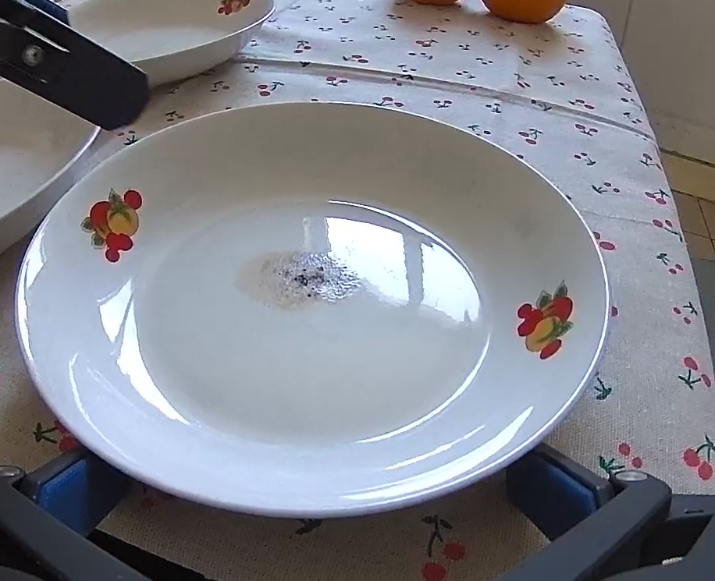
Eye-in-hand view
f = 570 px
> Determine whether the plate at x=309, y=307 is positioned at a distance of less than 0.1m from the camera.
no
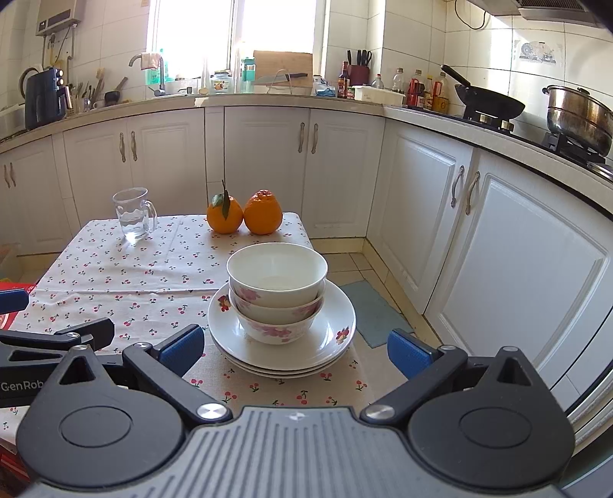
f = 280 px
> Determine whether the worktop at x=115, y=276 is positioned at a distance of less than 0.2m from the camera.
no
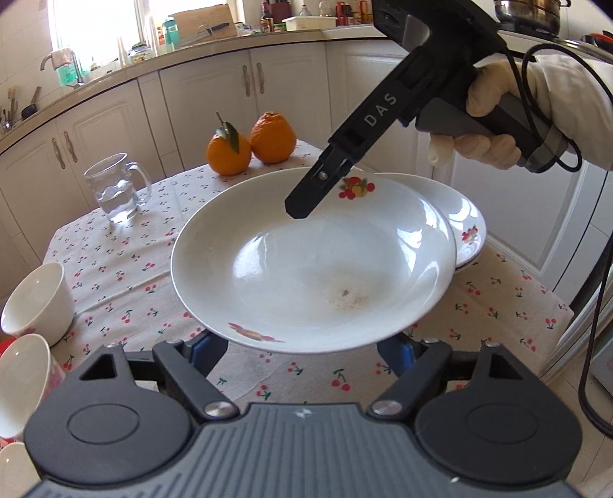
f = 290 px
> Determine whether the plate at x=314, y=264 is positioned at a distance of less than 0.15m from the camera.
no
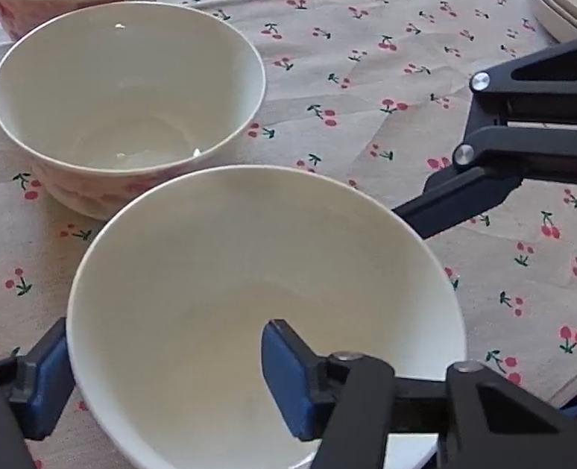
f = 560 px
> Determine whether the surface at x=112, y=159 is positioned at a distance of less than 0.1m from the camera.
no
